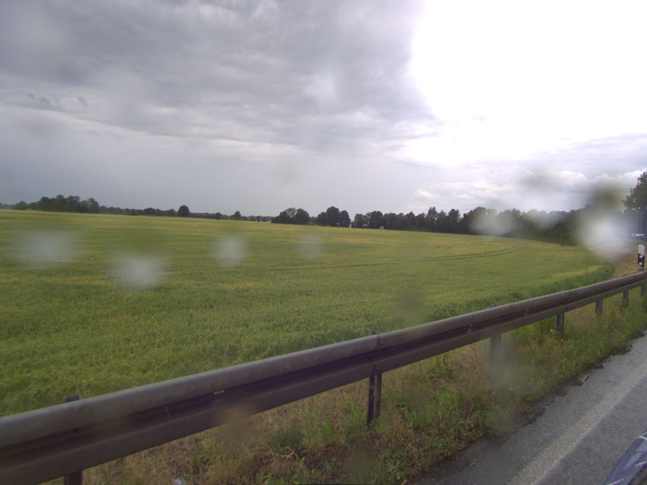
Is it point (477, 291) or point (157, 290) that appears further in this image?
point (477, 291)

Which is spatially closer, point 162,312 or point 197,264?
point 162,312

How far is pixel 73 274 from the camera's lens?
57.1 feet

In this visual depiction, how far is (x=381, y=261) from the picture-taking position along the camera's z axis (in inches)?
1237

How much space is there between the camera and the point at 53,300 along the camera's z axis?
11801mm

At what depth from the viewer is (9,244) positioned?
30.1m

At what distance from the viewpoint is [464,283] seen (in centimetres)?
1956

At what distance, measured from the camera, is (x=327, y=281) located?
62.5ft

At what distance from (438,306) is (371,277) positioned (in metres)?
8.62

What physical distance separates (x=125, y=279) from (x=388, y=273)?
14139mm

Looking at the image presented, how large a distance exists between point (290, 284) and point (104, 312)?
785 cm

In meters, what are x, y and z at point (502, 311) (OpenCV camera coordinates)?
(6.01, 2.21, 13.39)

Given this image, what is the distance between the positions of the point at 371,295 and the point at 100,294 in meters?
9.33

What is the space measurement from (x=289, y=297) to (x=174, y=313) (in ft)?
13.9

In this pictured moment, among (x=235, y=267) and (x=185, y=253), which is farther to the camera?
(x=185, y=253)

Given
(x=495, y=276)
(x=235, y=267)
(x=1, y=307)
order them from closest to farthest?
(x=1, y=307) < (x=235, y=267) < (x=495, y=276)

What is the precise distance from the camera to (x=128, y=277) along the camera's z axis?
1692cm

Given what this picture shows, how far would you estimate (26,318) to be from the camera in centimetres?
980

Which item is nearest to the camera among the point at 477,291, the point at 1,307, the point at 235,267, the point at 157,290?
the point at 1,307

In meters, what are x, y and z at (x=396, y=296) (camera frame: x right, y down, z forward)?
(2.68, 1.90, 14.58)

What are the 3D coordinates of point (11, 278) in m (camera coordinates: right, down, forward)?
(-11.88, 1.31, 15.52)

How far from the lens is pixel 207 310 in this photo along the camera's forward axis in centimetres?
1124

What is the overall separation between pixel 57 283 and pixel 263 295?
7.56 meters
